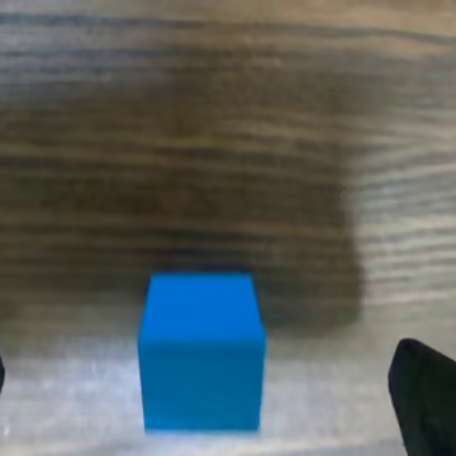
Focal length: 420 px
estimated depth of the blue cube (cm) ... 8
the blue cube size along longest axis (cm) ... 4
